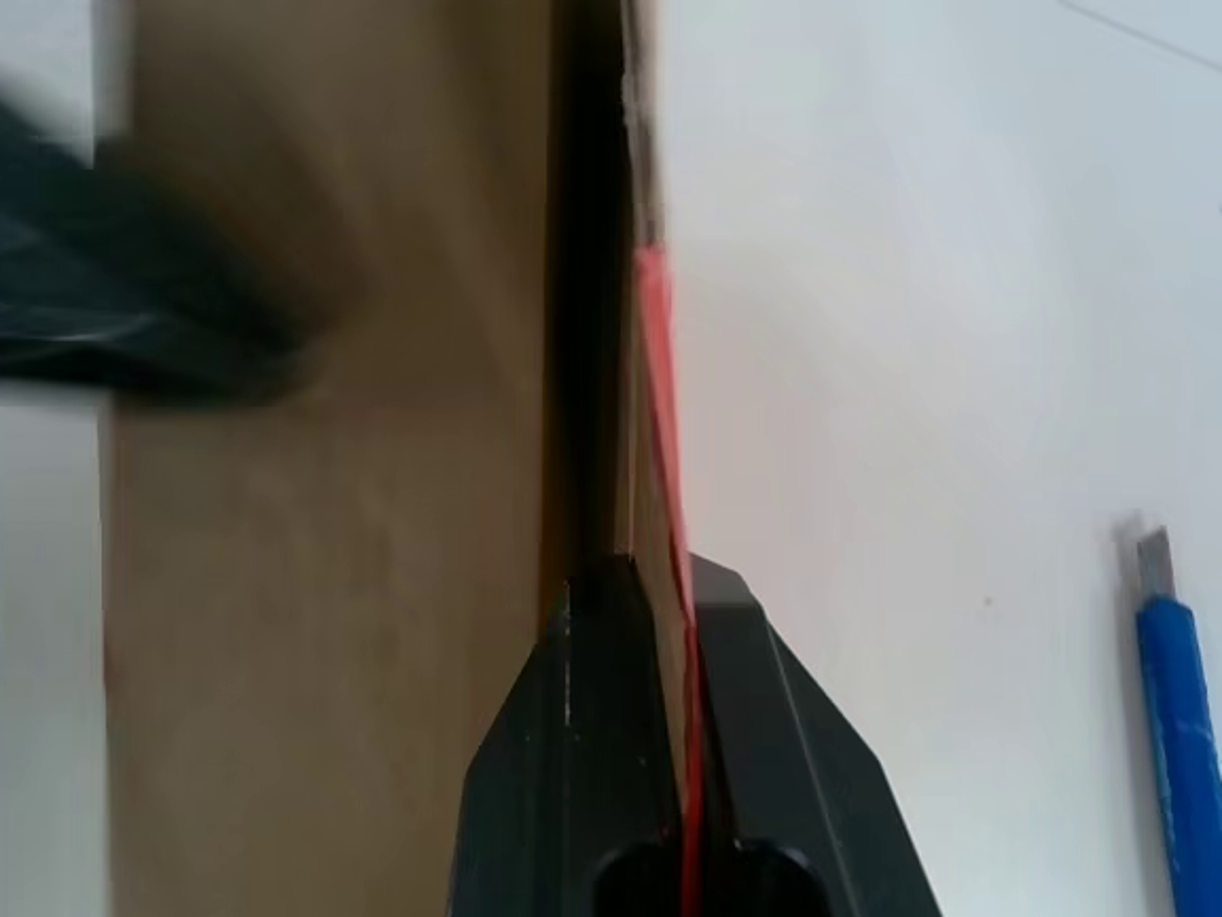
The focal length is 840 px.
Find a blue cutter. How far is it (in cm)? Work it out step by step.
Location: (1191, 788)
Edges: (1155, 781), (1220, 770)
Size in pixels = √((1220 − 1155)² + (781 − 770)²) = 66 px
Actual size ≈ 1.6 cm
Depth = focal length × actual size ÷ size in pixels = 840 × 1.6 ÷ 66 = 20.4 cm
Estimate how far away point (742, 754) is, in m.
0.062
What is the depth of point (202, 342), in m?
0.099
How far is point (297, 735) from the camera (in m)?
0.105
